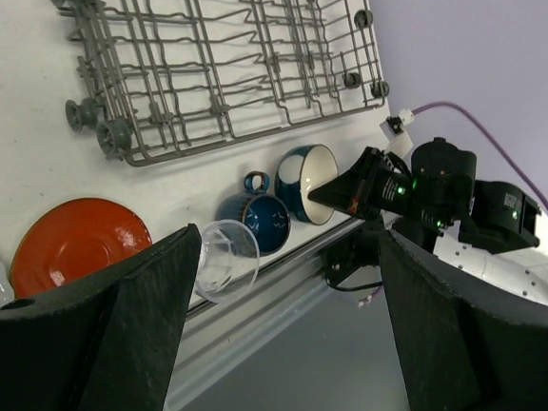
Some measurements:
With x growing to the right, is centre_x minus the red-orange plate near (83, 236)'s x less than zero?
No
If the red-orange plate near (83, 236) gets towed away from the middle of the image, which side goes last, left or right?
Right
